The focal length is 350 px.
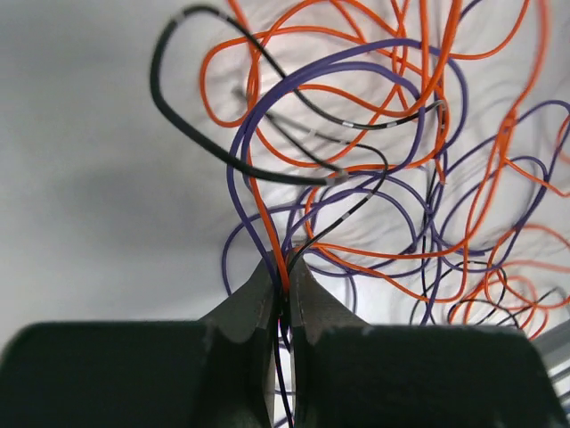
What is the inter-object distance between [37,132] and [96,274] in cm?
5.7

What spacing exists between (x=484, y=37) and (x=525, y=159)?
66mm

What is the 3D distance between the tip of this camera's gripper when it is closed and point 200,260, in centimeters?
3.0

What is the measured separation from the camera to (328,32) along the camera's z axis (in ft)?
0.421

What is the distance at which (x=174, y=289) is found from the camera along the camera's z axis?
0.153 metres

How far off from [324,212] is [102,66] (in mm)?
101

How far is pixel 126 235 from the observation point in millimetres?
140

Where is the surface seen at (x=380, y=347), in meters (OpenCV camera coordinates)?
(0.009, 0.011, 0.031)

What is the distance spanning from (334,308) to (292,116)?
81 millimetres

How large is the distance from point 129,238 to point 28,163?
4.3 centimetres

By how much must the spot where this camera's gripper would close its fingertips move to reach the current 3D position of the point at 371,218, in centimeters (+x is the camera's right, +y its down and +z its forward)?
(4.7, -1.9, 1.3)

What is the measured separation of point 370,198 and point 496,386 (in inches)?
5.36

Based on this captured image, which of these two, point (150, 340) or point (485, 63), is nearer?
point (150, 340)

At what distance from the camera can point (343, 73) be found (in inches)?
5.37

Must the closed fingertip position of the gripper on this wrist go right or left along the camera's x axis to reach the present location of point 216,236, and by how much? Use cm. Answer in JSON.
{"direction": "left", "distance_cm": 2.3}

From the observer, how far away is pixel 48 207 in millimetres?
129

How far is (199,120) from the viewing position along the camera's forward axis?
0.131 m

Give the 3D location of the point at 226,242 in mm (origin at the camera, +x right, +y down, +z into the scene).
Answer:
(-21, 8, 151)

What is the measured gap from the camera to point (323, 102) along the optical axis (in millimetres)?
138

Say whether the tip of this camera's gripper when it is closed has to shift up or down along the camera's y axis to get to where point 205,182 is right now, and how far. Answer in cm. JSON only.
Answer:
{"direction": "up", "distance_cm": 3.3}

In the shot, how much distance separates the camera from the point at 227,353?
0.042 m

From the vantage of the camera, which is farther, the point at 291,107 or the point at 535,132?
the point at 535,132

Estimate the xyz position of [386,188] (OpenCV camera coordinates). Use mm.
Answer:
(52, -16, 160)

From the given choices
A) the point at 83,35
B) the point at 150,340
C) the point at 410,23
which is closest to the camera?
the point at 150,340

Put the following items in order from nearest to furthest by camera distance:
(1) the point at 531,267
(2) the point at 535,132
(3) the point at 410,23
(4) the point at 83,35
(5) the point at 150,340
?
(5) the point at 150,340 → (4) the point at 83,35 → (3) the point at 410,23 → (2) the point at 535,132 → (1) the point at 531,267

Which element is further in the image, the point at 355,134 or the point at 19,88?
the point at 355,134

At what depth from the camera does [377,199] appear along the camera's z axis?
160mm
